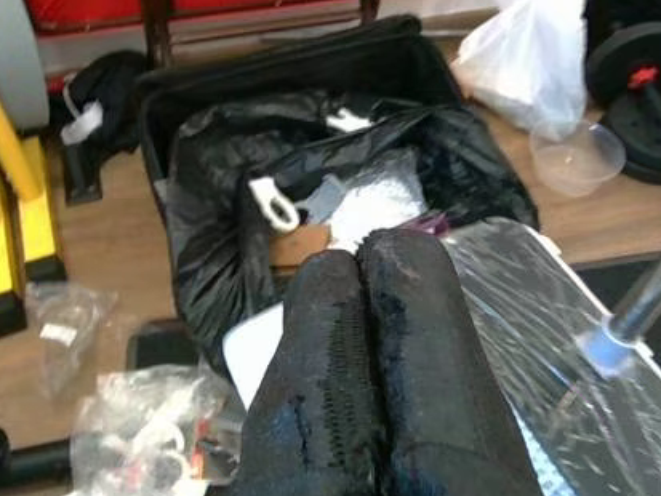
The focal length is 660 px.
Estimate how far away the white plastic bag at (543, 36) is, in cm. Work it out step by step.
Physical span ~ 20.4 cm
Edge pixels: (473, 31), (585, 40)
Span in the image = sqrt((585 - 473)**2 + (40 - 31)**2) = 112 px
Distance = focal length * physical span / span in the image = 660 * 20.4 / 112 = 120.2 cm
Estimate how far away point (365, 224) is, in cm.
96.6
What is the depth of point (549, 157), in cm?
124.1
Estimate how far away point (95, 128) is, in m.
1.20
